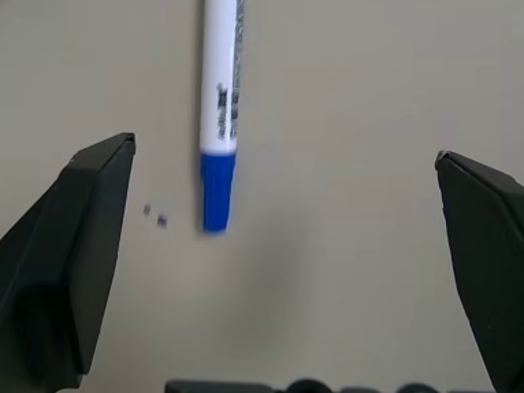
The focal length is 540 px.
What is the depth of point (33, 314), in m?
0.081
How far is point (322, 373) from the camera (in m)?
0.223
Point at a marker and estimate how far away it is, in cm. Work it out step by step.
Pixel: (225, 37)
Opposite edges: (202, 48), (242, 50)
Apparent size = sqrt((242 - 202)^2 + (50 - 48)^2) = 40 px
Physical size: about 1.4 cm
Depth = focal length * physical size / apparent size = 540 * 1.4 / 40 = 18.9 cm
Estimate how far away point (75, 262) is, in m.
0.085
